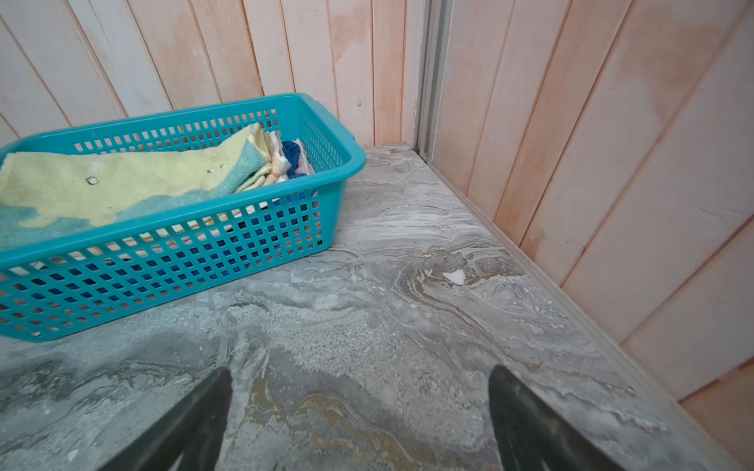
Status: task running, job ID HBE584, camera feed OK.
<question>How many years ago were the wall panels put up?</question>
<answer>I can't tell from the photo when the wall panels were put up.</answer>
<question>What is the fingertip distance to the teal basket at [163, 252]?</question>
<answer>About 196 millimetres.</answer>
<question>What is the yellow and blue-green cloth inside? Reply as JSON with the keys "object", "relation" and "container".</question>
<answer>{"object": "cloth", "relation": "in", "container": "basket"}</answer>
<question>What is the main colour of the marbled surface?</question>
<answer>The marbled surface is mainly grey.</answer>
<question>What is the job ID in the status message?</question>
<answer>The job ID is HBE584.</answer>
